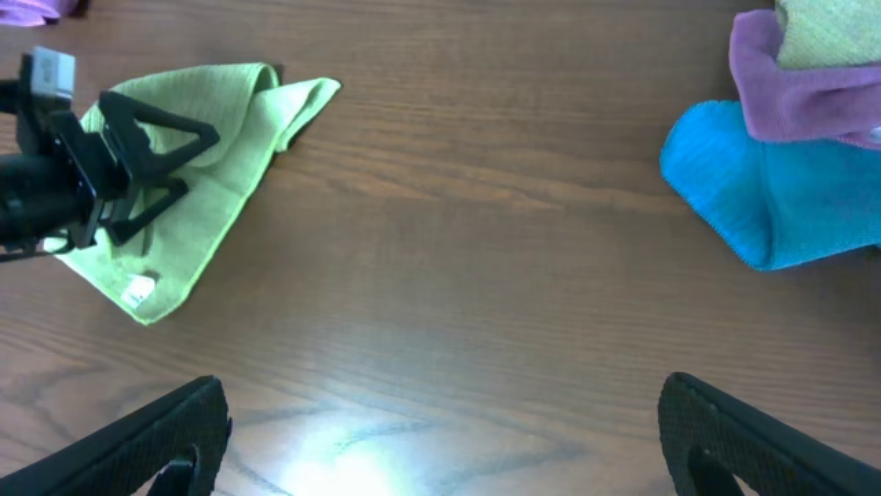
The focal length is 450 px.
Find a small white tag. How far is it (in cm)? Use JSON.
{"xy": [142, 284], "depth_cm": 41.4}
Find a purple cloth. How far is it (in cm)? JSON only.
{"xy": [808, 104], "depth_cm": 30.6}
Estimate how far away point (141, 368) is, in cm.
39.9
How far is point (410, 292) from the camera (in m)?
0.371
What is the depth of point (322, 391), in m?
0.365
